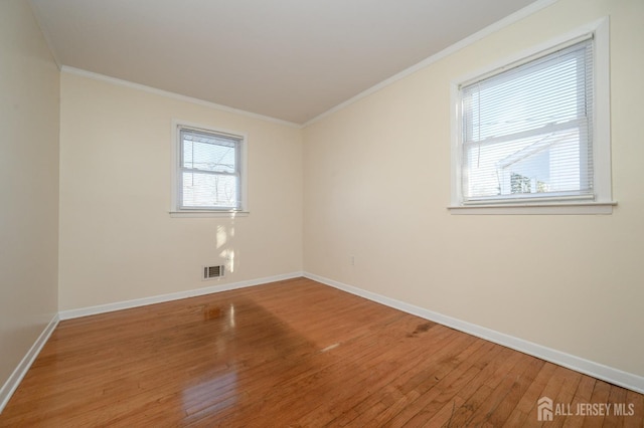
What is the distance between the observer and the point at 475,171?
2.34 meters

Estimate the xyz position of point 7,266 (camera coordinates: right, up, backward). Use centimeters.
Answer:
(-196, -33, -156)

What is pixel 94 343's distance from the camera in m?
2.16

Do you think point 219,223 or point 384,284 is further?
point 219,223

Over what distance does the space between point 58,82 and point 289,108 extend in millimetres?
2541

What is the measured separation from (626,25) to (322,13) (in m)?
2.01

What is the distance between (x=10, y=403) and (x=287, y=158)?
12.3 ft

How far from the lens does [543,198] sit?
1.91m

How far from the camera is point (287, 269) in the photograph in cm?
430

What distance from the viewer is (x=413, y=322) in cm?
255

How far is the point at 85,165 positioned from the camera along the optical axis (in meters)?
2.76

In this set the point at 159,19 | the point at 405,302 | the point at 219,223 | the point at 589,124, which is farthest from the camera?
the point at 219,223

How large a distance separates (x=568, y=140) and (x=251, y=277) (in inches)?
152

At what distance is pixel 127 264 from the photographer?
2971mm

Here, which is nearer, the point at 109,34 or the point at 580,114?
the point at 580,114

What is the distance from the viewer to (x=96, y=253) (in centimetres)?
280

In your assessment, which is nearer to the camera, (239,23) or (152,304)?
(239,23)

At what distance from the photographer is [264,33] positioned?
2230mm

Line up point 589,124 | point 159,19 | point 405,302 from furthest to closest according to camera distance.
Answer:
point 405,302, point 159,19, point 589,124

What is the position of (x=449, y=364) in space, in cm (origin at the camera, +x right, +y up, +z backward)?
(94, -111, -184)

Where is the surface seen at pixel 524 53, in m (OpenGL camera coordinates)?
(1.61, 1.27, -1.98)

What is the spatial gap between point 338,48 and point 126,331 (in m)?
3.42

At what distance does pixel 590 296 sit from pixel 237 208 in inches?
151
